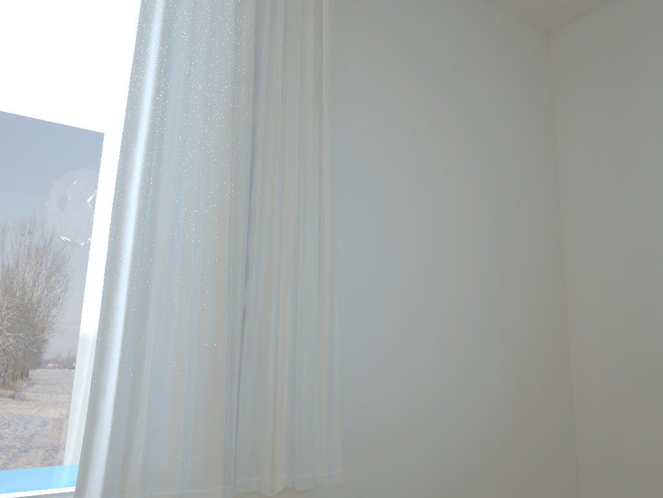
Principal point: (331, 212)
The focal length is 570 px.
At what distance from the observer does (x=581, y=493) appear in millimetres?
2554

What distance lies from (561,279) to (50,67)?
2.33 metres

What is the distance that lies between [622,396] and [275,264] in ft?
5.55

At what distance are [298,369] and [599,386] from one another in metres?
1.53

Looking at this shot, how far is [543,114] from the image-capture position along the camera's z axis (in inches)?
115

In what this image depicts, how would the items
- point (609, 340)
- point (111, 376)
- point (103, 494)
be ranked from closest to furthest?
point (103, 494), point (111, 376), point (609, 340)

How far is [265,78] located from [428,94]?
2.77ft

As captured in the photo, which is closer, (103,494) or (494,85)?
(103,494)

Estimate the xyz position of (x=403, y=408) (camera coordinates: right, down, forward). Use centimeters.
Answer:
(26, 72, 210)

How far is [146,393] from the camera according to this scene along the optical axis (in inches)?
59.2

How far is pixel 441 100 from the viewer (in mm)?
2512

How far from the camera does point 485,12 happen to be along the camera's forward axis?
9.19ft

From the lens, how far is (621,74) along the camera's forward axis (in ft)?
8.83

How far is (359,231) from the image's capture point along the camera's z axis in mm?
2131

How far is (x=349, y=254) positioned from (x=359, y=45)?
2.78 ft

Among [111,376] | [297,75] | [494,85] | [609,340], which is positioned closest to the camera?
[111,376]

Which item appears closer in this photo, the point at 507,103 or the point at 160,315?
the point at 160,315

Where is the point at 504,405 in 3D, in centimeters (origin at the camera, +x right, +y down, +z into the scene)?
(72, 80, 239)

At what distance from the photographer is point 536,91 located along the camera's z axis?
2923mm

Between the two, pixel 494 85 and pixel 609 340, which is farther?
pixel 494 85

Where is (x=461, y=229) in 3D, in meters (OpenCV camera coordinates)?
(0.55, 0.07, 2.44)

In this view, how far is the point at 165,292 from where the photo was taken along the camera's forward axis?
159 cm

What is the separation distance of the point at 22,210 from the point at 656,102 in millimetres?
2528
